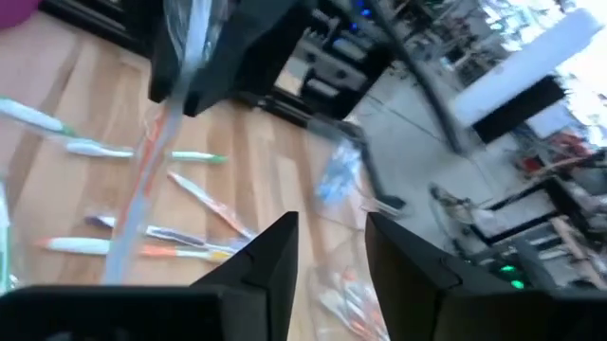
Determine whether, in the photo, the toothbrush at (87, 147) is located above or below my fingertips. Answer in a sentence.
In the photo, the toothbrush at (87, 147) is above the fingertips.
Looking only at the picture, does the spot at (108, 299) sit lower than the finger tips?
Yes.
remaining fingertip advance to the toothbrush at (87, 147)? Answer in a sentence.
The forward offset of the toothbrush at (87, 147) from the gripper's fingertips along the approach axis is 226 mm.
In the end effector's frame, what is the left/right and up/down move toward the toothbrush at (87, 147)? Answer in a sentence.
To center the toothbrush at (87, 147) on the tool axis, the gripper moves 248 mm left and 37 mm down.
